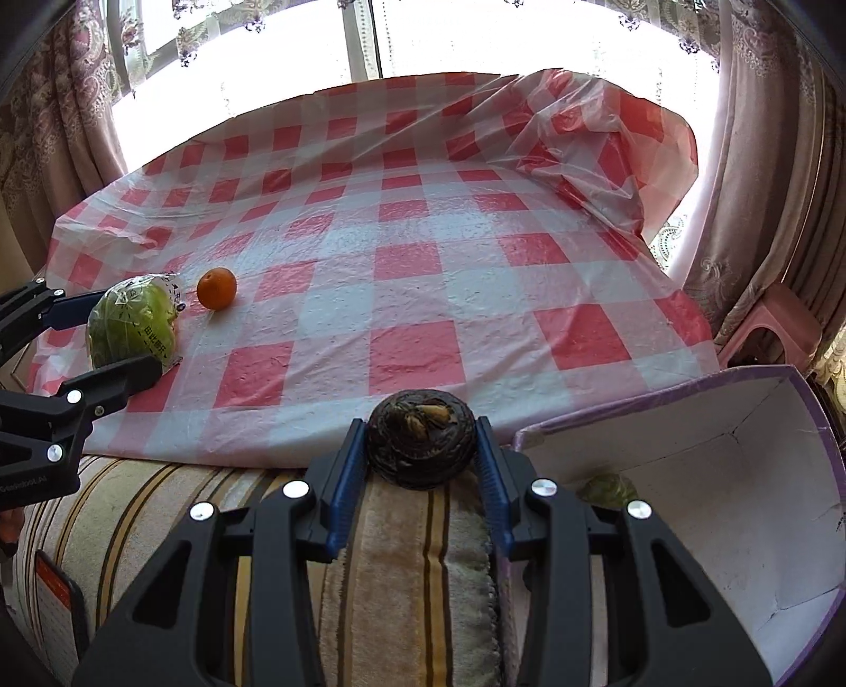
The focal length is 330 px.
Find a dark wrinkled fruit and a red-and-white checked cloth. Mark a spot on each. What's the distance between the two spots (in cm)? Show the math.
Dark wrinkled fruit: at (421, 433), depth ≈ 10.4 cm
Red-and-white checked cloth: at (439, 230), depth ≈ 31.0 cm
Offset across the image ≈ 14.6 cm
Depth offset = 31.0 - 10.4 = 20.6 cm
Distance = √(offset across the image² + depth offset²) = √(14.6² + 20.6²) = 25.2 cm
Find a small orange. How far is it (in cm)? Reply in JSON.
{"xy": [215, 287], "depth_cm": 24.4}
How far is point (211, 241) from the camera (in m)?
0.389
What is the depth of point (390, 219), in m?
0.338
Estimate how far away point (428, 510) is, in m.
0.155
